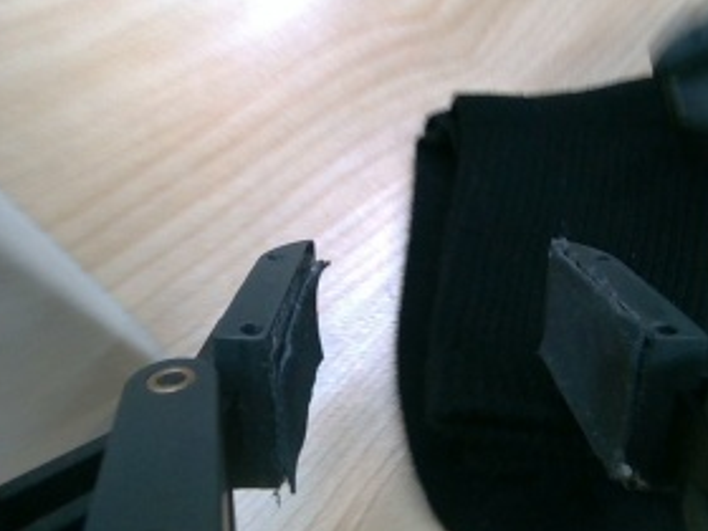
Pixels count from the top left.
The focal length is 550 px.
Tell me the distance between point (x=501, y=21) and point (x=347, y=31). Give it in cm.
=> Around 6.1 cm.
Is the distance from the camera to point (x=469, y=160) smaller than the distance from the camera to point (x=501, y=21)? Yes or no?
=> Yes.
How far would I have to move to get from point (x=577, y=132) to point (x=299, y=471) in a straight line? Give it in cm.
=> Around 13.4 cm.
